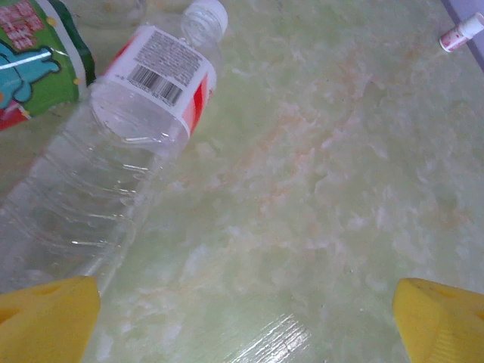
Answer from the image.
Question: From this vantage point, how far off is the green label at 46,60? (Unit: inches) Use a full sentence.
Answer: The green label at 46,60 sits 6.0 in from the camera.

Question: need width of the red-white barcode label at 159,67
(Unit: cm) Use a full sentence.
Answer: The width of the red-white barcode label at 159,67 is 5.5 cm.

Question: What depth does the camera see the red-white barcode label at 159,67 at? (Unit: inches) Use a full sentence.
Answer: The red-white barcode label at 159,67 sits 6.7 in from the camera.

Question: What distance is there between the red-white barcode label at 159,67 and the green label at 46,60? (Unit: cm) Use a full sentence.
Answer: As the crow flies, the red-white barcode label at 159,67 to the green label at 46,60 is 5.6 cm.

